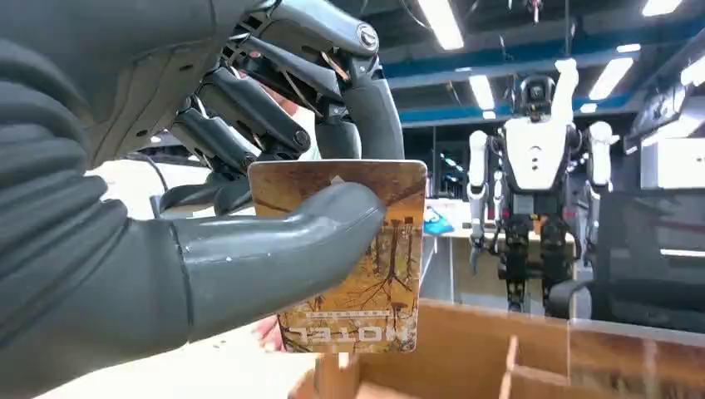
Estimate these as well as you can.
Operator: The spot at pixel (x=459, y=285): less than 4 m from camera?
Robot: yes
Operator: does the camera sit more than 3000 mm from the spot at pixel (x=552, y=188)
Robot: no
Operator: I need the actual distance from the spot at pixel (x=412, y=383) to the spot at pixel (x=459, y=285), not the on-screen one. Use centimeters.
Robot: 255.6 cm
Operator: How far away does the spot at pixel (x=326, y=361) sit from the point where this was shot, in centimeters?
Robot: 20.5 cm
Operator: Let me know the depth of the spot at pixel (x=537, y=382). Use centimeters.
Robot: 16.1 cm
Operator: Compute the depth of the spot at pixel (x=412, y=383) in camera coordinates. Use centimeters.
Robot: 20.8 cm
